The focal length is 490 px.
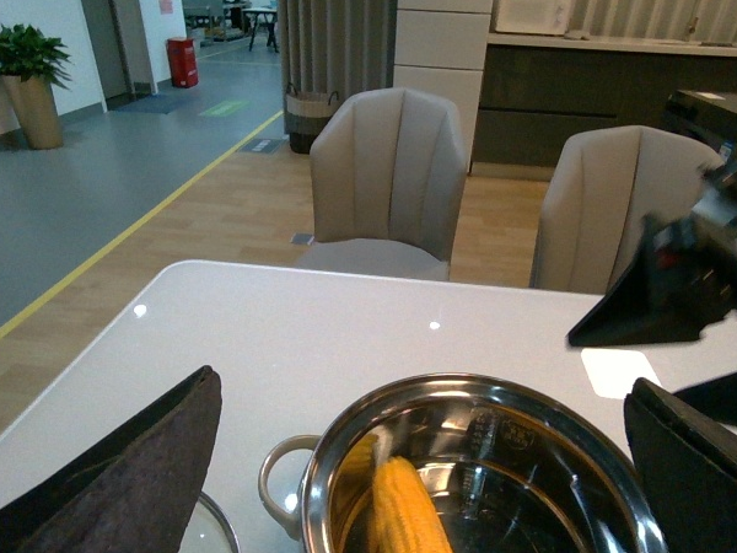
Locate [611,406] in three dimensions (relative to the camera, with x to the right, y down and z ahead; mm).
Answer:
(296, 158, 589)

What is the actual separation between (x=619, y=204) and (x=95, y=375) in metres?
1.128

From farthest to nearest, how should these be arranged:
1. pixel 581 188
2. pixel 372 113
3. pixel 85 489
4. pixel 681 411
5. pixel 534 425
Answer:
pixel 372 113
pixel 581 188
pixel 534 425
pixel 681 411
pixel 85 489

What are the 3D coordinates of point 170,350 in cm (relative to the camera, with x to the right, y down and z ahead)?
(-27.3, 10.3, 67.7)

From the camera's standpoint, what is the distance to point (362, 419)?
38.6cm

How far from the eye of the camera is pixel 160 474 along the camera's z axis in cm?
7.7

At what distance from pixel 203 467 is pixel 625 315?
0.751 feet

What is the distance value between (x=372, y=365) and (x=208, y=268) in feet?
1.287

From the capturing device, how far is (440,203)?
145.2cm

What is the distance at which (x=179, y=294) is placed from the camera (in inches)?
31.70

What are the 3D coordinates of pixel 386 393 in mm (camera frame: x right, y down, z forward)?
(15, 97, 405)

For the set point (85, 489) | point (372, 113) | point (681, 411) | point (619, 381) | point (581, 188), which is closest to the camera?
point (85, 489)

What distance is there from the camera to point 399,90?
1.460 meters

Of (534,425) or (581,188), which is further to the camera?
(581,188)

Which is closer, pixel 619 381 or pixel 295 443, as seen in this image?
pixel 295 443

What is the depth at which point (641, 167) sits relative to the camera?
3.736 ft

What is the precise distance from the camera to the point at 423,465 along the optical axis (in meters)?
0.419

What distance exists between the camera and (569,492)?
37.7 cm

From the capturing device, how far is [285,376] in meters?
0.634

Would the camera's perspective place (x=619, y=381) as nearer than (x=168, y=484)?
No

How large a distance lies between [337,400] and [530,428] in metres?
0.266

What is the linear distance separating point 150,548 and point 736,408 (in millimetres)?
258

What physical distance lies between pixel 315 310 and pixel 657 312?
22.87 inches
